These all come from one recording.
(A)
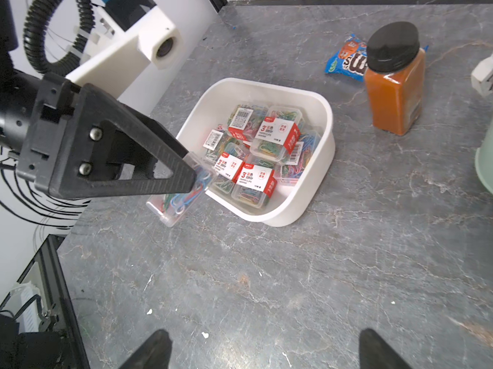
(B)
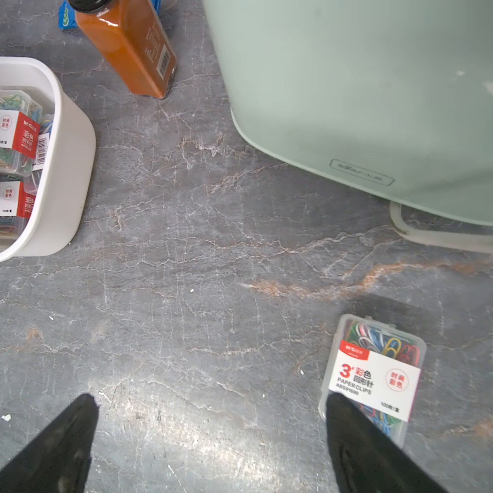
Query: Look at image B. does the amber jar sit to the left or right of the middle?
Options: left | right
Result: left
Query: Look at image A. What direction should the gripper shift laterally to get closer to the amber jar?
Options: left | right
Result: right
